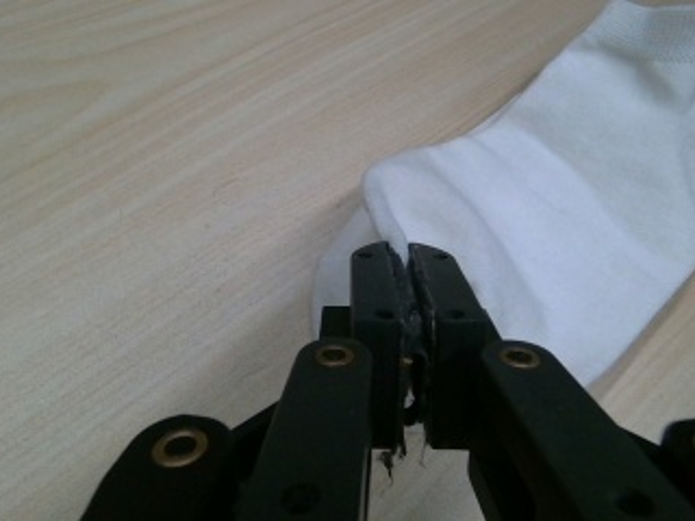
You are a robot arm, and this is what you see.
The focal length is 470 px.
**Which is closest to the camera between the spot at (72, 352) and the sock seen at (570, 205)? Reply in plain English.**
Looking at the spot at (72, 352) and the sock seen at (570, 205), what sits nearer the lens is the spot at (72, 352).

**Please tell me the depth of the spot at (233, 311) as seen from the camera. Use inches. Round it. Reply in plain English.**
The distance between the lens and the spot at (233, 311) is 5 in.

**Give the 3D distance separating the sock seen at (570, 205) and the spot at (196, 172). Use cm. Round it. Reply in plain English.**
Between the sock seen at (570, 205) and the spot at (196, 172), the distance is 13 cm.

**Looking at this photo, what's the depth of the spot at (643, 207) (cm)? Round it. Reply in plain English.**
Seen from the camera, the spot at (643, 207) lies at a depth of 16 cm.

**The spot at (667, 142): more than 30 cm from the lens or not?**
Nope.

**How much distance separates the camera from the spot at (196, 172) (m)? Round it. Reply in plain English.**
The spot at (196, 172) appears at a camera distance of 0.15 m.

